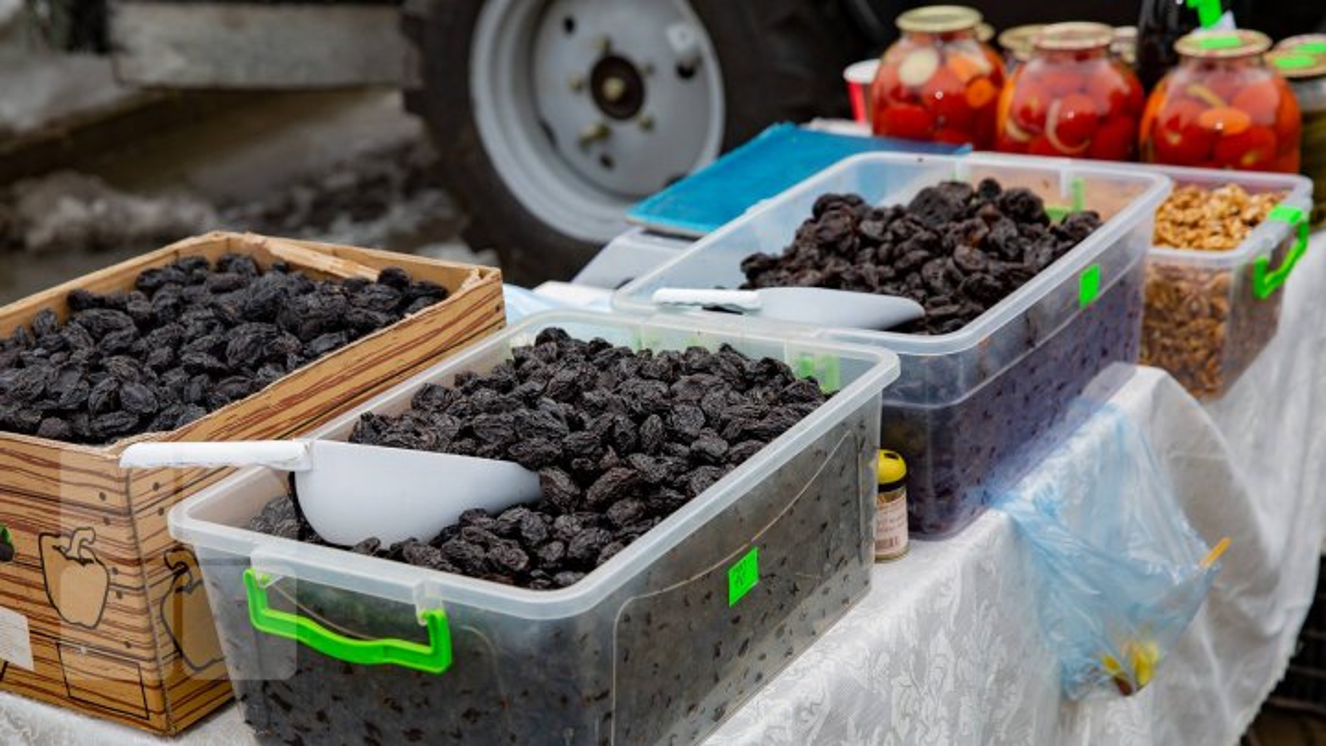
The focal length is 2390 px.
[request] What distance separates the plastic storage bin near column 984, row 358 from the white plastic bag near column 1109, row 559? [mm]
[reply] 206 millimetres
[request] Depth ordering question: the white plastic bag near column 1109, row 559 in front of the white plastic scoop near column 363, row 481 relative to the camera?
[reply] No
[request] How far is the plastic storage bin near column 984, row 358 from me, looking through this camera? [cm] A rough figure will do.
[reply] 174 centimetres
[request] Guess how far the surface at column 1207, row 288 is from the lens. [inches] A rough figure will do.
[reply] 81 inches
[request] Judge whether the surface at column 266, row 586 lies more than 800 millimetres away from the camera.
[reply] Yes
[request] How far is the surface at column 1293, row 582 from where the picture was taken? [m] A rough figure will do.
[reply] 2.36 metres
